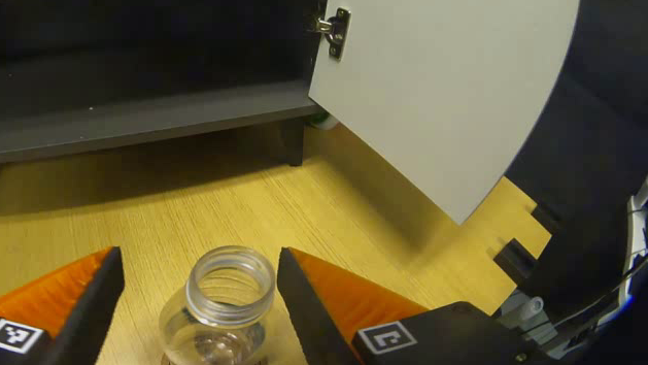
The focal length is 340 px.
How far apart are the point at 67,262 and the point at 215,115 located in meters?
0.231

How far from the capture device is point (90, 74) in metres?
0.296

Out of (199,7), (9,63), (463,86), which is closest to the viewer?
(463,86)

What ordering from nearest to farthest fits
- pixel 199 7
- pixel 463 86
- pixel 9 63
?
pixel 463 86, pixel 9 63, pixel 199 7

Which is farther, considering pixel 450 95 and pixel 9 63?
pixel 9 63

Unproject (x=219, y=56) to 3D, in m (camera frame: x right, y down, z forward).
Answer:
(-0.136, -0.195, 0.401)

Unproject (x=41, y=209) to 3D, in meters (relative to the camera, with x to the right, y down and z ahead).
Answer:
(-0.308, 0.054, 0.272)

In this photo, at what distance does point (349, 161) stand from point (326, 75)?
7.52 inches

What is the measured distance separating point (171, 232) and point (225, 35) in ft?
1.209

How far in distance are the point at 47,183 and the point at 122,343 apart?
246mm

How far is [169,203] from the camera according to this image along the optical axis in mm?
348

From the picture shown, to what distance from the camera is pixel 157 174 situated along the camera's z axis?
0.369 m

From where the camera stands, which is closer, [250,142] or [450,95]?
[450,95]

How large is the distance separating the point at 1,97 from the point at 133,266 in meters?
0.266

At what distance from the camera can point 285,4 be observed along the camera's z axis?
0.369m

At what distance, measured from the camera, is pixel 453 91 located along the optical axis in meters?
0.232

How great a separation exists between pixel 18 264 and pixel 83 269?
0.236 meters

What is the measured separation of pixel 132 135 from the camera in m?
0.247

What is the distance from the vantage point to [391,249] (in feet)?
1.303

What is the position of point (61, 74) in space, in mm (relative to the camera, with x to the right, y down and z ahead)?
(-311, -140, 281)

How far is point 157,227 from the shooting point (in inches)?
12.61

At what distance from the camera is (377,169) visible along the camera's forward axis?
50.0 centimetres
